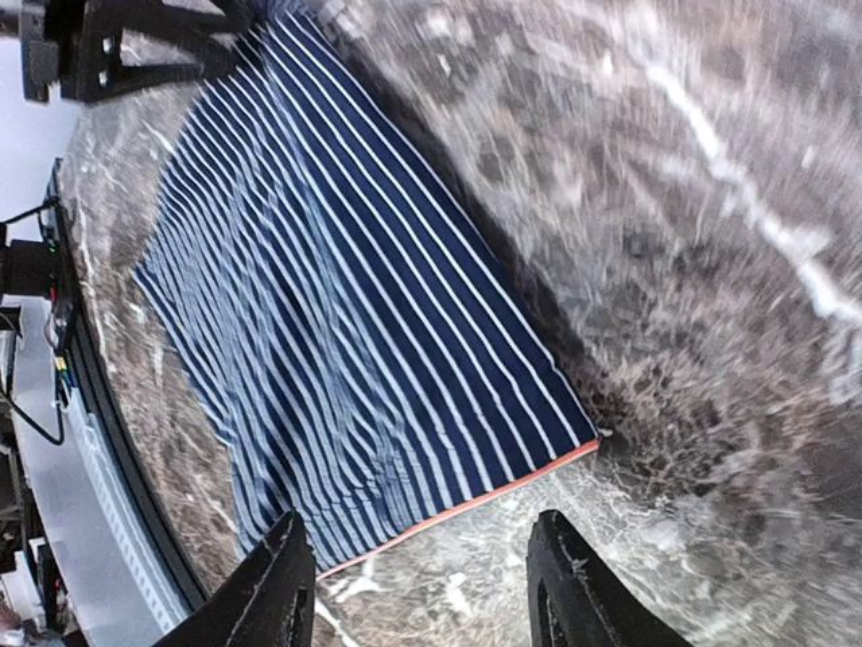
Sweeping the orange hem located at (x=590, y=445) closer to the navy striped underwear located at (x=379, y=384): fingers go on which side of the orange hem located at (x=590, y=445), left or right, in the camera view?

Right

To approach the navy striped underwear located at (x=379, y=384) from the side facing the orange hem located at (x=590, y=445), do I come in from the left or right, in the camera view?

Right

